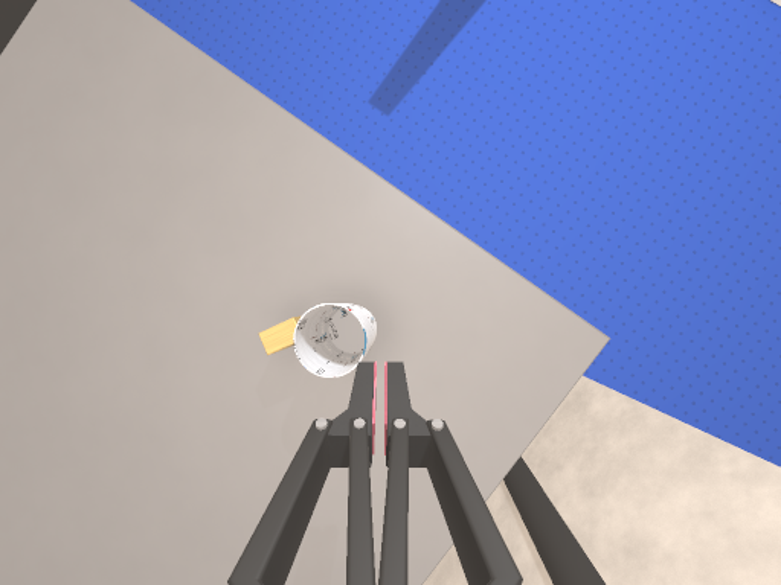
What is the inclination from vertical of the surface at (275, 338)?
Roughly 89°.

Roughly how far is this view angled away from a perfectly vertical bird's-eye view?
Roughly 5°.

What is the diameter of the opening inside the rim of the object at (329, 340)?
Roughly 52mm.

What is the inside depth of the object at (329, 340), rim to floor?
Roughly 83mm.

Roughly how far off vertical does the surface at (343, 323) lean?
Roughly 90°.

